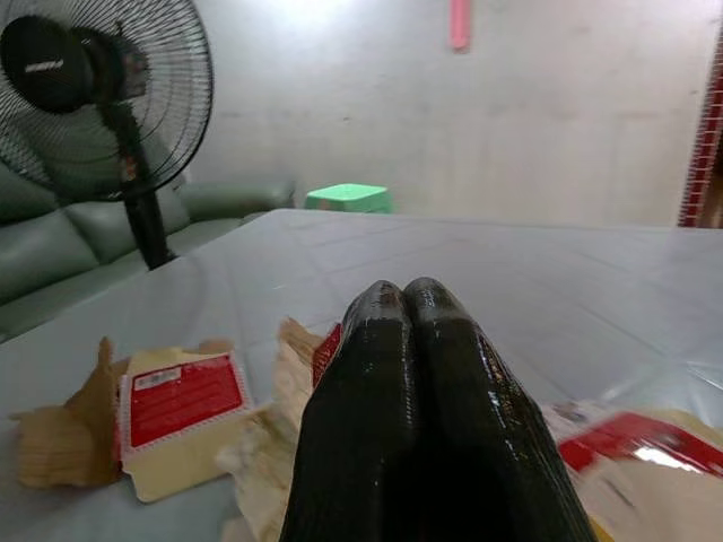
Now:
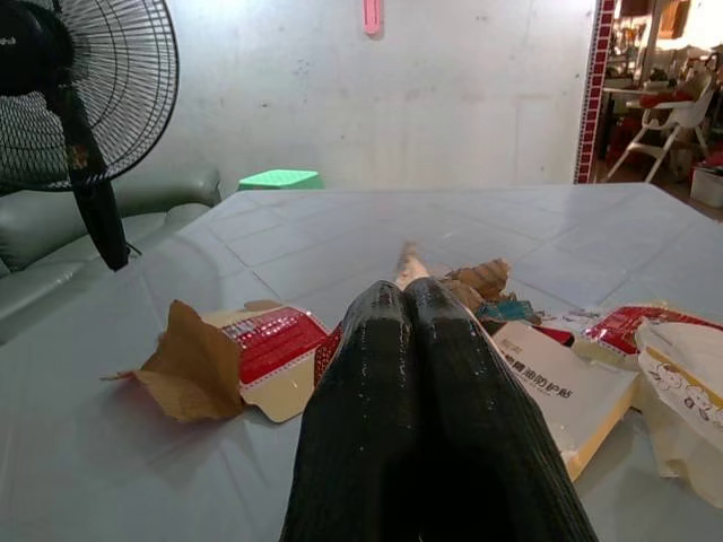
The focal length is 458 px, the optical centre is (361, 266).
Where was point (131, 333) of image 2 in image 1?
[85, 360]
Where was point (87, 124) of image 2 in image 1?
[137, 139]
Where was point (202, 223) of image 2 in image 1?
[222, 241]
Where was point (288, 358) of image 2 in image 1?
[190, 422]
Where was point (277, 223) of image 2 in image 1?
[294, 247]
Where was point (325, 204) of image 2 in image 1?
[355, 230]
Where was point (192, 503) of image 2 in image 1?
out of view
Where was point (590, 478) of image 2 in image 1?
out of view
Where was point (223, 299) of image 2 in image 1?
[190, 332]
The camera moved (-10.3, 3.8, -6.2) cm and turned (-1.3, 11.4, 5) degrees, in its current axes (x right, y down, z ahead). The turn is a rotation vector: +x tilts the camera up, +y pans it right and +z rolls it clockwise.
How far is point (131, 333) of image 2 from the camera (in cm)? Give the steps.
Same point in image 1: (85, 360)
Lens distortion: small
Corrected for the turn = (85, 360) rotated by (1.3, -11.4, -5) degrees = (-45, 395)
Shift in x = -45 - 131 = -176 px
Pixels from centre = -45 - 361 = -406 px
Depth = (focal length × move right - pixels from centre × move ahead) / shift = (458 × (-10.3) - (-406) × (-6.2)) / (-176) = (-4717.4 - 2517.2) / (-176) = -7234.6 / (-176) = 41.1 cm
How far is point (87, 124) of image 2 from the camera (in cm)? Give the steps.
Same point in image 1: (137, 139)
Lens distortion: small
Corrected for the turn = (137, 139) rotated by (1.3, -11.4, -5) degrees = (-5, 137)
Shift in x = -5 - 87 = -92 px
Pixels from centre = -5 - 361 = -366 px
Depth = (focal length × move right - pixels from centre × move ahead) / shift = (458 × (-10.3) - (-366) × (-6.2)) / (-92) = (-4717.4 - 2269.2) / (-92) = -6986.6 / (-92) = 75.9 cm
